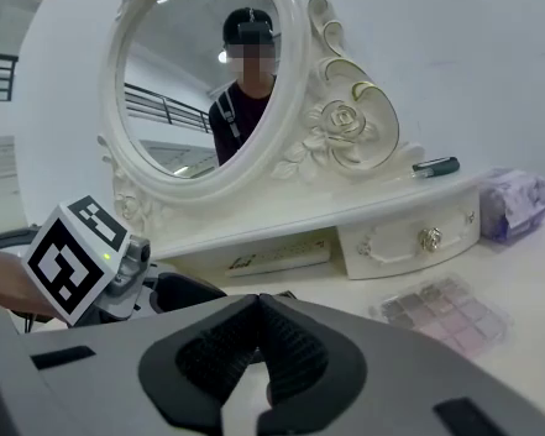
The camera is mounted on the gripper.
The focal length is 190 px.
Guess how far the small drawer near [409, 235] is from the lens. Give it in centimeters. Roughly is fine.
17 cm

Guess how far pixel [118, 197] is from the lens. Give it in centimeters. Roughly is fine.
41 cm

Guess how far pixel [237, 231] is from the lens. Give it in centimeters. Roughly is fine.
22 cm

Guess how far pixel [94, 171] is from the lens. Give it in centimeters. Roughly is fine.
46 cm

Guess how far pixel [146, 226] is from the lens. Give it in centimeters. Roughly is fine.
41 cm

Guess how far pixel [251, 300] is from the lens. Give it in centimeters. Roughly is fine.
10 cm

